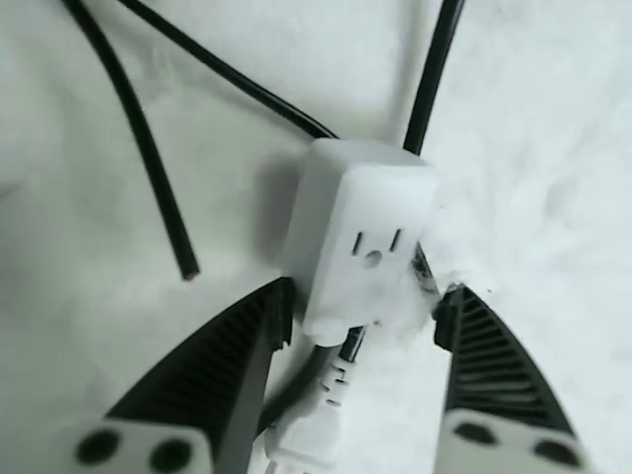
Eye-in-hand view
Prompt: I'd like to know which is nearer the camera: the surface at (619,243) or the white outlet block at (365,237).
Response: the white outlet block at (365,237)

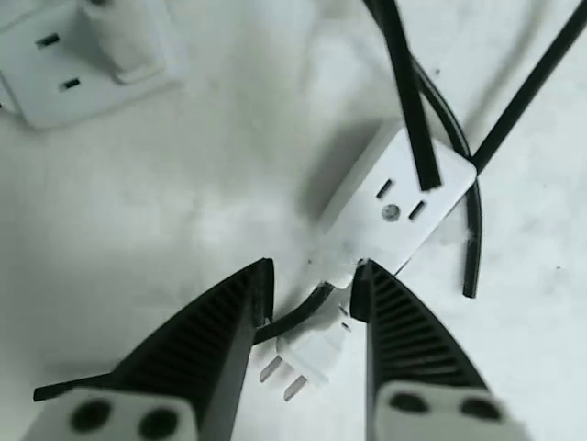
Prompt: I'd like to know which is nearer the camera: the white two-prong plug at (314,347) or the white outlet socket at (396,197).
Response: the white outlet socket

